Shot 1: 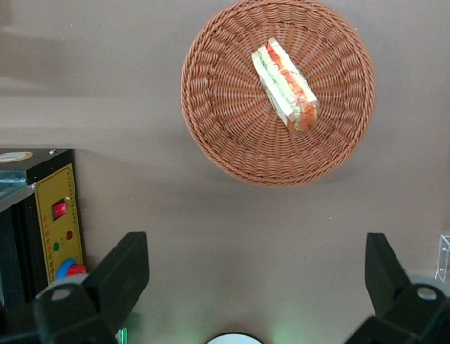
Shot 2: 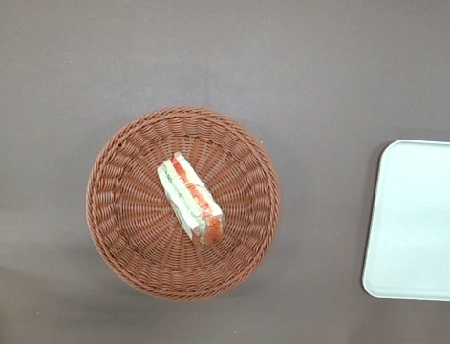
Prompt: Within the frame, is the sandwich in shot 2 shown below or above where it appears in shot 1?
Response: Below

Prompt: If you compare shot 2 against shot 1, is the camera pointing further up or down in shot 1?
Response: Down

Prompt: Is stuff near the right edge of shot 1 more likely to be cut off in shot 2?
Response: No

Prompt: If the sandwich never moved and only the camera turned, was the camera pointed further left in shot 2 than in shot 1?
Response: No

